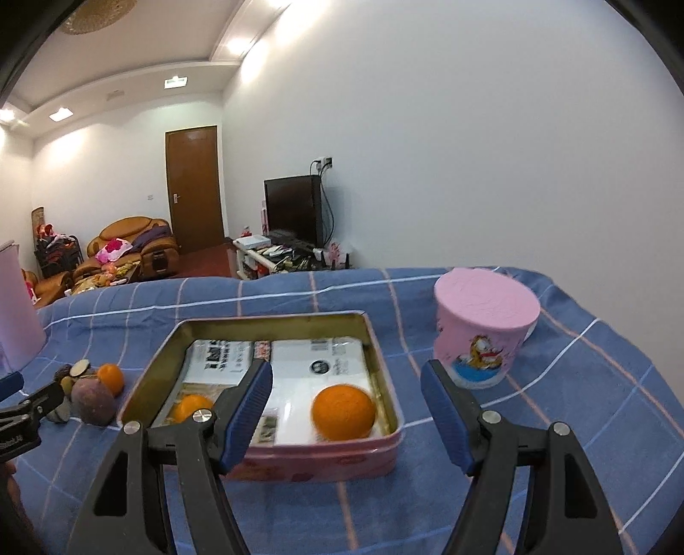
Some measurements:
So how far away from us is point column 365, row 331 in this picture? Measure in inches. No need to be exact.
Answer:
From the viewpoint of this photo, point column 365, row 331 is 10in away.
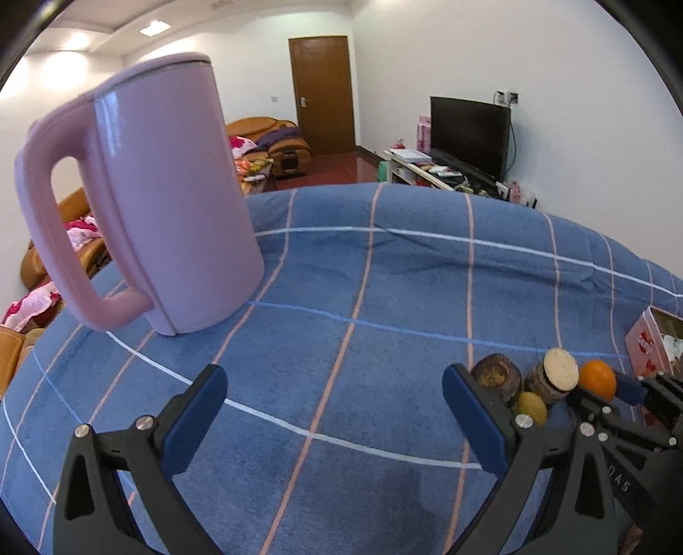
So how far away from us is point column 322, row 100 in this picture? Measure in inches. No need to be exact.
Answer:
From the viewpoint of this photo, point column 322, row 100 is 126in away.
